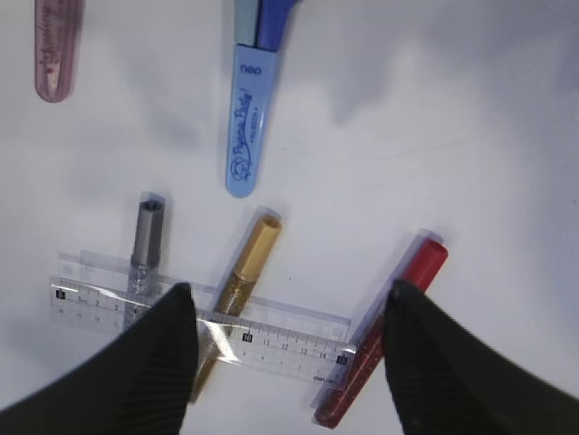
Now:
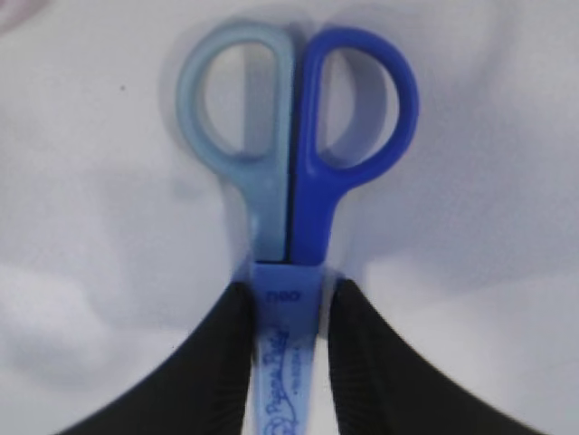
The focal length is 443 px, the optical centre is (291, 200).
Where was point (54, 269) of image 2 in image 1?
[117, 43]
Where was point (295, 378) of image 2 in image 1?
[252, 130]
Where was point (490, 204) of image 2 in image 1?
[383, 23]
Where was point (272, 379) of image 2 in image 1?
[239, 128]
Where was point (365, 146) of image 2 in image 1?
out of view
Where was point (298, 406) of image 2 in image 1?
[253, 152]
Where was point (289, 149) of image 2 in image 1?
out of view
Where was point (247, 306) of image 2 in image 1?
on the gripper
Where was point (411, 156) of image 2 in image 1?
out of view
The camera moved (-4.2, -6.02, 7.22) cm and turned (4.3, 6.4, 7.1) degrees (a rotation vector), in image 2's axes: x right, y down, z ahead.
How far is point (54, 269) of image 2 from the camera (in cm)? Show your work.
In image 1: (117, 43)
Lens distortion: small
Without the rotation = (117, 43) rotated by (-4.3, -6.4, -7.1) degrees = (45, 98)
Parallax in y = 98 - 269 = -171 px
Pixels from centre = 98 - 200 = -102 px
Depth = (focal length * move down - pixels from centre * move ahead) / parallax = (443 * (-6.02) - (-102) * 7.22) / (-171) = (-2666.86 - (-736.44)) / (-171) = -1930.42 / (-171) = 11.3 cm
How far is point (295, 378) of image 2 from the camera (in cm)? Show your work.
In image 1: (252, 130)
Lens distortion: small
Without the rotation = (252, 130) rotated by (-4.3, -6.4, -7.1) degrees = (196, 171)
Parallax in y = 171 - 378 = -207 px
Pixels from centre = 171 - 200 = -29 px
Depth = (focal length * move down - pixels from centre * move ahead) / parallax = (443 * (-6.02) - (-29) * 7.22) / (-207) = (-2666.86 - (-209.38)) / (-207) = -2457.48 / (-207) = 11.9 cm
